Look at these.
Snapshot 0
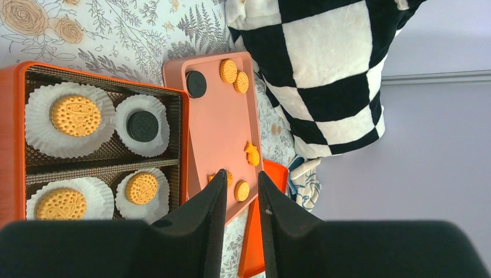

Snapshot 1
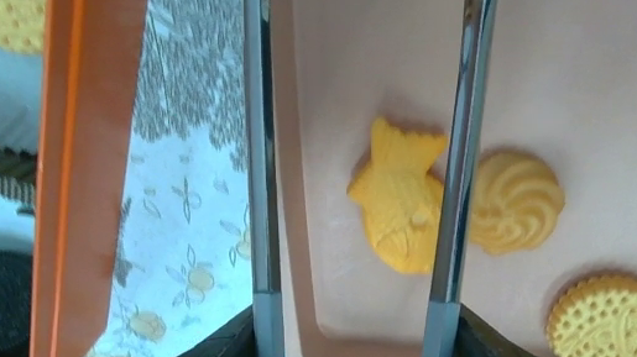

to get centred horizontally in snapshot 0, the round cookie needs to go right.
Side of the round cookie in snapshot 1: right.
